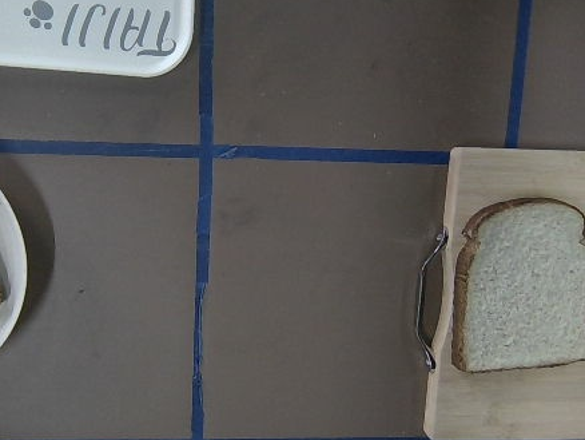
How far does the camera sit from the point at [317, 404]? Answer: Roughly 50.5 cm
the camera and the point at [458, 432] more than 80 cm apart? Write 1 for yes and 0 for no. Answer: 0
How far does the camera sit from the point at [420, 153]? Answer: Roughly 48.8 cm
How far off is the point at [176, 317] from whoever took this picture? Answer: Roughly 47.8 cm
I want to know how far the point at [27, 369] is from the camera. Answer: Roughly 46.8 cm
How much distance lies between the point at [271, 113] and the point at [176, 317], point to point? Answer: Roughly 17.3 cm
